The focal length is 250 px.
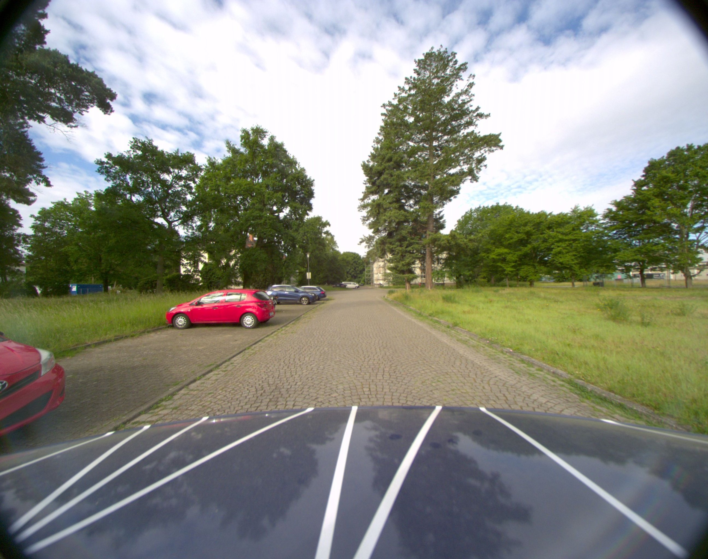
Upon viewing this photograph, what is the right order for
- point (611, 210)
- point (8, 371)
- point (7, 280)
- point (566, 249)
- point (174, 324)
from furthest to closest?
point (7, 280)
point (566, 249)
point (611, 210)
point (174, 324)
point (8, 371)

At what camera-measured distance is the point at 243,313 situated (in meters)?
9.15

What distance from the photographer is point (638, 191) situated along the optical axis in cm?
2163

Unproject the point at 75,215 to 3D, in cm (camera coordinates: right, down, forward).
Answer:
(-4095, -971, 3637)

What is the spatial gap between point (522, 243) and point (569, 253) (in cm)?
533

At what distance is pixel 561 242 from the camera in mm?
29333

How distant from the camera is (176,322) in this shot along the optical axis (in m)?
9.14

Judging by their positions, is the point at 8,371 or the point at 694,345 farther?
the point at 694,345

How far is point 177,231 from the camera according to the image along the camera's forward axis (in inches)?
1332

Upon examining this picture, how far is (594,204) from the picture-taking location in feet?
96.9

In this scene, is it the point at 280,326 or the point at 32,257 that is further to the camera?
the point at 32,257

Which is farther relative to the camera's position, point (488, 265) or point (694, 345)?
point (488, 265)

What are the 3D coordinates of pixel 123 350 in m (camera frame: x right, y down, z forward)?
(-6.50, 1.90, 6.95)

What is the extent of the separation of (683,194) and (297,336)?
29.5 m

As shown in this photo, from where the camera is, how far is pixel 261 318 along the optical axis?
923 cm

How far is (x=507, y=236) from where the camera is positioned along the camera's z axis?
3525cm

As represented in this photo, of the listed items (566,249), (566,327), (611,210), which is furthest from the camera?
(566,249)

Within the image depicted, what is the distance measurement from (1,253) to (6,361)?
50938 mm

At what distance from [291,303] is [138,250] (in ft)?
60.3

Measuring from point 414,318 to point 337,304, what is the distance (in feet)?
29.7

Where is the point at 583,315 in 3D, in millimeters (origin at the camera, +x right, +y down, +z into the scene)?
(9426, 1398, 10297)

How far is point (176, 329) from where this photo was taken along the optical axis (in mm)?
9147

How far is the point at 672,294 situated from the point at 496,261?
68.3 ft
